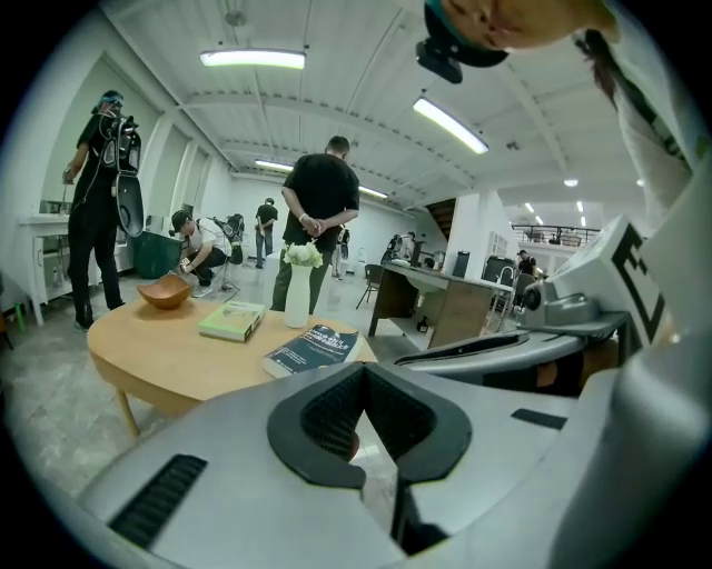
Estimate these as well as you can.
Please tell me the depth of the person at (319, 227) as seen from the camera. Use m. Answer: About 1.00 m
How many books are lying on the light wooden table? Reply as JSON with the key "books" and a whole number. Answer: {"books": 2}
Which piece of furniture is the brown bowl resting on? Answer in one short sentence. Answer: The brown bowl is on the light wooden table.
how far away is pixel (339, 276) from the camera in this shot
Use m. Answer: About 4.60 m
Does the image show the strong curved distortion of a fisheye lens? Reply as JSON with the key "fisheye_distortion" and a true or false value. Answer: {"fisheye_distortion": true}
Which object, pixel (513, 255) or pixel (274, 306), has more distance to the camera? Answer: Pixel (513, 255)
